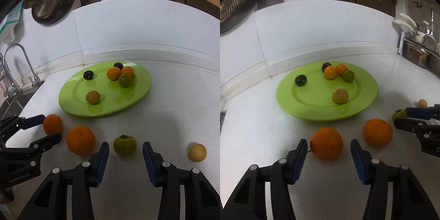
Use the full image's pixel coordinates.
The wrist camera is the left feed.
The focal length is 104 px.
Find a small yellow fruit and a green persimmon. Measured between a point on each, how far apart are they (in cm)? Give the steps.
Small yellow fruit: at (197, 152), depth ≈ 10.2 cm
Green persimmon: at (125, 145), depth ≈ 11.7 cm
Difference across the image ≈ 9.1 cm
Depth difference = 11.7 − 10.2 = 1.5 cm
Distance = √(difference across the image² + depth difference²) = √(9.1² + 1.5²) = 9.2 cm
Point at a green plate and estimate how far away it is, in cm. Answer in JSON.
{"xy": [68, 103], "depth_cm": 18.8}
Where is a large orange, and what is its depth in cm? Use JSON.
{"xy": [52, 124], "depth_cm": 13.6}
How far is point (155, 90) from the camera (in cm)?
21.3
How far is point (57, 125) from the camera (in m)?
0.143
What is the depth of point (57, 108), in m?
0.204
